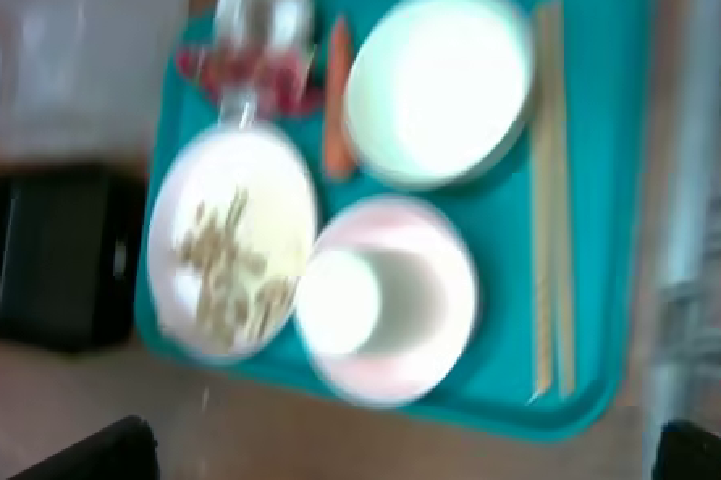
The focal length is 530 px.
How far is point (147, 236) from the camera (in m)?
0.478
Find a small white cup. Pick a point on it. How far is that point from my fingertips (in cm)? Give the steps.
Where the fingertips would meet: pixel (403, 447), depth ≈ 9.5 cm
Small white cup: pixel (364, 303), depth ≈ 27.2 cm
Forward = object depth - fingertip depth = 27.2 - 9.5 = 17.7 cm
Right of the fingertips ≈ -2.0 cm
Down from the fingertips ≈ -1.0 cm
Straight-line distance = sqrt(forward^2 + right^2 + down^2) = sqrt(17.7^2 + (-2.0)^2 + (-1.0)^2) = 17.8 cm
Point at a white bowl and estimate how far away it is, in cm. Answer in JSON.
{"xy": [443, 68], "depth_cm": 32.0}
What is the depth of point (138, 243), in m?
0.500
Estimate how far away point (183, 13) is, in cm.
50.3
